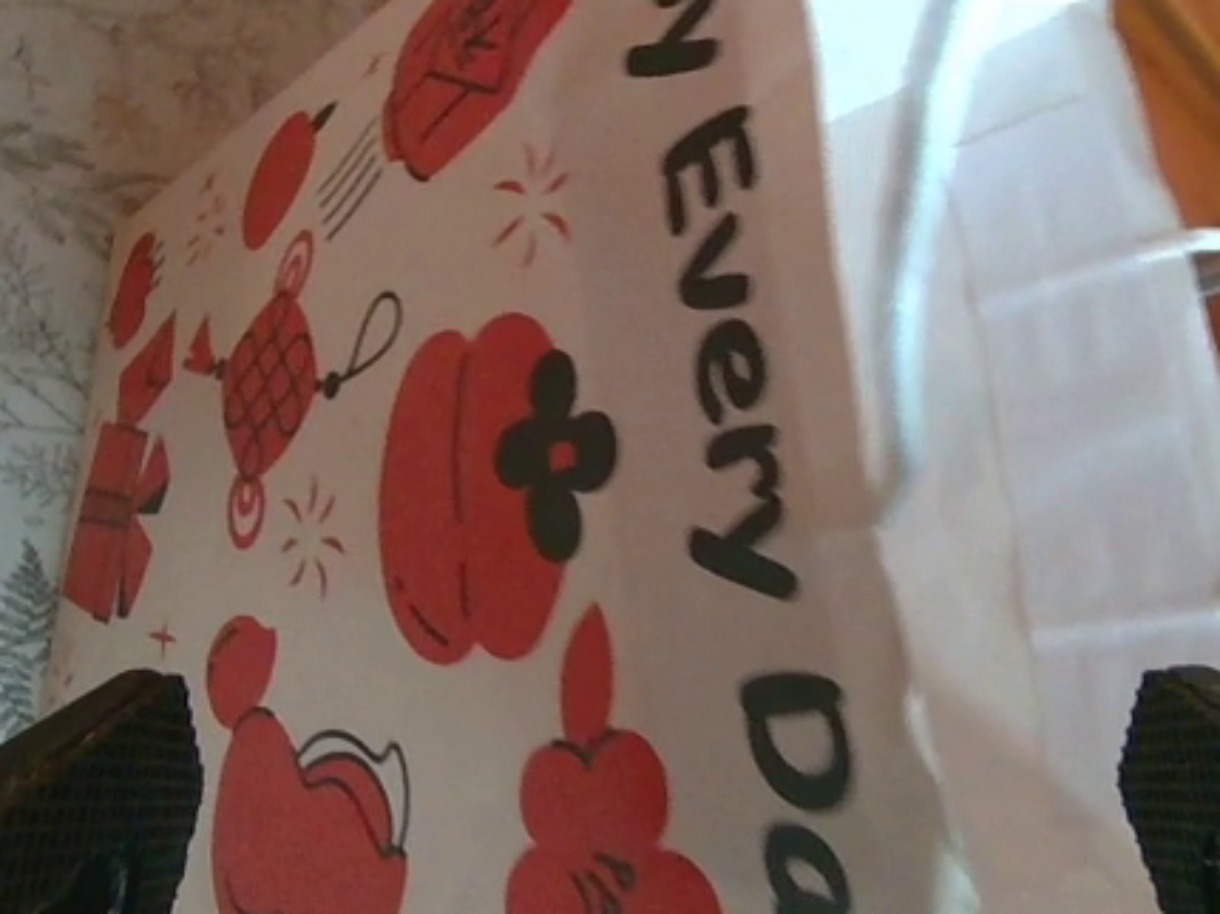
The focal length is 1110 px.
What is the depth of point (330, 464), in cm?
20.3
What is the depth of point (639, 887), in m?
0.141
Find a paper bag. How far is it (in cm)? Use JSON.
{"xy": [600, 725], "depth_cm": 15.0}
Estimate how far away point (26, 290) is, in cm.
31.8
